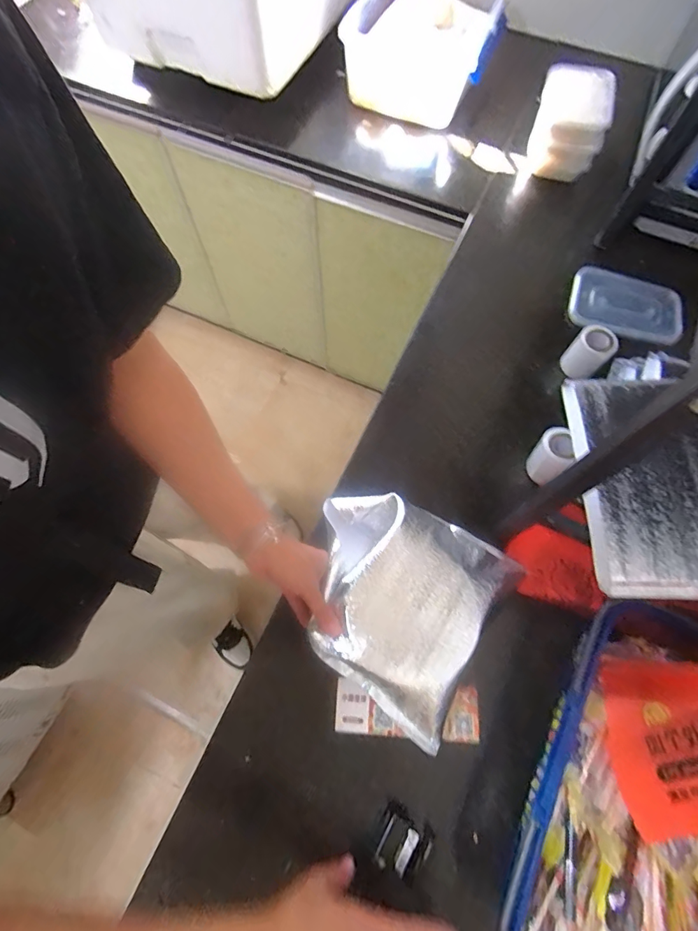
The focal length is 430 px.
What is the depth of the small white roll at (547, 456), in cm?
55.0
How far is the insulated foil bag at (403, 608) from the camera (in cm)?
48.5
